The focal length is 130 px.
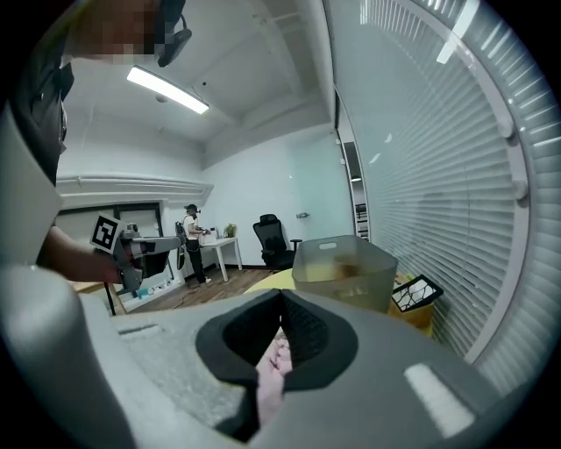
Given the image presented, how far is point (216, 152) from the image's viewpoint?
278.2 centimetres

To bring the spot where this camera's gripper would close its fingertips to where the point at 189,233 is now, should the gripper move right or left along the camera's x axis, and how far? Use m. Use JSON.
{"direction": "left", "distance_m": 1.710}

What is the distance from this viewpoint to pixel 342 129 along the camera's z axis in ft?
5.782

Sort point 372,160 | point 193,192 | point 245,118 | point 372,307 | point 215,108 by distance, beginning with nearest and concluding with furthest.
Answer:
point 372,307 → point 372,160 → point 215,108 → point 245,118 → point 193,192

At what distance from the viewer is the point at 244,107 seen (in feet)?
7.301

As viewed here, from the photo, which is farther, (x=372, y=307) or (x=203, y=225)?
(x=203, y=225)

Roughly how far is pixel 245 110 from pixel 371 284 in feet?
11.494

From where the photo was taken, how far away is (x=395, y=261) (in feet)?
0.800

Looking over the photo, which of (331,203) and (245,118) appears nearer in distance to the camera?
(331,203)

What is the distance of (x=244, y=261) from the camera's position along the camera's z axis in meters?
2.894

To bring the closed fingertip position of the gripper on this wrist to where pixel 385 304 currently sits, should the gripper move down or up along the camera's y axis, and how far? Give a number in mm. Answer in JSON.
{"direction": "down", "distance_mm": 144}

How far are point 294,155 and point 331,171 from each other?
690 millimetres

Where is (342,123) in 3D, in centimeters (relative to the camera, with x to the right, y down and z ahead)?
(94.3, -157.4, 163.4)

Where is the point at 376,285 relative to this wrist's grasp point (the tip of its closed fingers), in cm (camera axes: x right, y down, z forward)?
(21.2, 7.7, 12.8)

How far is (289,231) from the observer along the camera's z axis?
2.373 m

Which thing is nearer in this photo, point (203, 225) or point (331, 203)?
point (331, 203)

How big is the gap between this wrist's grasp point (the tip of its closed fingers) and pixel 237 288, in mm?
2345

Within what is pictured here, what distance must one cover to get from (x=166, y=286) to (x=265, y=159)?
328.9 cm

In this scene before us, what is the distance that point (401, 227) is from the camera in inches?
21.15

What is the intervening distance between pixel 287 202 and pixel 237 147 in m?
1.664

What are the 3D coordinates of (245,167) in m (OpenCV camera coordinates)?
(-0.719, -1.167, 2.523)

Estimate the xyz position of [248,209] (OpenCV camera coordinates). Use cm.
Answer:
(-66.5, -32.6, 263.8)

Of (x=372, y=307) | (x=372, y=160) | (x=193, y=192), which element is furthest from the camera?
(x=193, y=192)

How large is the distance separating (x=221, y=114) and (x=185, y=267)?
3339 mm

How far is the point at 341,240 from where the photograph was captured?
575 millimetres

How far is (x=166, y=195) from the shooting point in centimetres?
223.5

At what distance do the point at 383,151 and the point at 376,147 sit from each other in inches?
3.80
